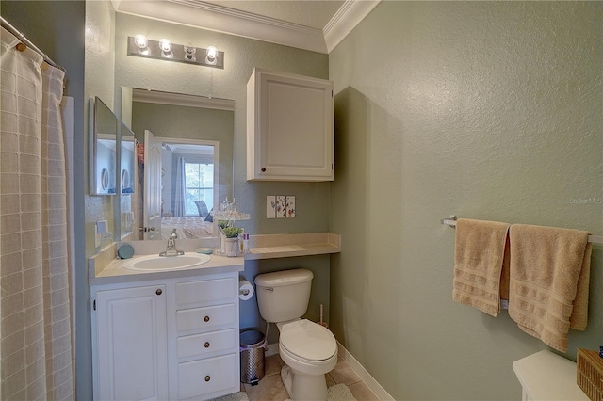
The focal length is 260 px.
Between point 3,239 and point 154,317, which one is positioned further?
point 154,317

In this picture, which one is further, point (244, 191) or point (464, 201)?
point (244, 191)

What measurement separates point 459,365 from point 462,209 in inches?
29.0

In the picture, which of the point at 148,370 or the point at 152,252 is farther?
the point at 152,252

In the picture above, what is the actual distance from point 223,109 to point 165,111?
0.43m

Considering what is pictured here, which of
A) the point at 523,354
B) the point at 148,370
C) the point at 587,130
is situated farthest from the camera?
the point at 148,370

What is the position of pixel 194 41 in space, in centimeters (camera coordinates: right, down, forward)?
(-83, -124, 206)

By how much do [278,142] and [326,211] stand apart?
0.84 metres

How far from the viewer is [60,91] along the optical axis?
4.17 feet

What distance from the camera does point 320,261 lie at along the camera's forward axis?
2.44 meters

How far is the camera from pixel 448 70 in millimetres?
1313

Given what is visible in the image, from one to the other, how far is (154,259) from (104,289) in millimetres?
406

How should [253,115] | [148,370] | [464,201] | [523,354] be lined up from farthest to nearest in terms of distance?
[253,115], [148,370], [464,201], [523,354]

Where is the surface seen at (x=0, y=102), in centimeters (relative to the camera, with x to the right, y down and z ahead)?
(-106, -35, 93)

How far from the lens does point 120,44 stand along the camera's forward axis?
1.89m

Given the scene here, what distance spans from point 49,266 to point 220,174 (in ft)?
3.84

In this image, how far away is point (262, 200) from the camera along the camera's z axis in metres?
2.27

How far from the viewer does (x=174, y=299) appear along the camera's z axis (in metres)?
1.59

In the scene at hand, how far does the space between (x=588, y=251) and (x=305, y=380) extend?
1.56 m

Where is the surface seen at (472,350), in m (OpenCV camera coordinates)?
(0.77, 0.68, 1.19)

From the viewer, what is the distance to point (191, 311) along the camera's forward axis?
162 centimetres

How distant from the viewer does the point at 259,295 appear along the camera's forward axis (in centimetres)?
208

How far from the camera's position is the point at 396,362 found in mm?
1640
